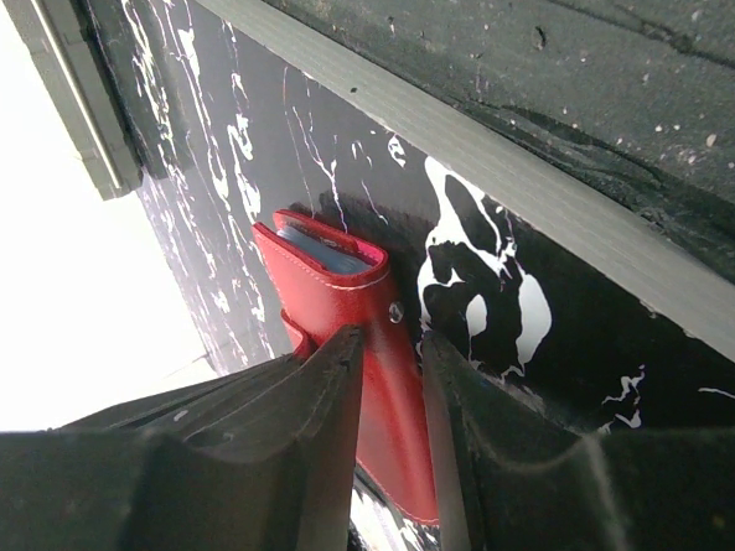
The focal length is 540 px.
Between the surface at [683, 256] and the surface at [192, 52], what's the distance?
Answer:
The segment joining the surface at [683, 256] and the surface at [192, 52] has a length of 19.6 centimetres.
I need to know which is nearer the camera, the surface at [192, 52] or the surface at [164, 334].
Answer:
In the depth comparison of the surface at [192, 52] and the surface at [164, 334], the closer one is the surface at [192, 52].
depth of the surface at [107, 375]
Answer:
Along the camera's viewing axis, the surface at [107, 375] is 83.7 centimetres out.
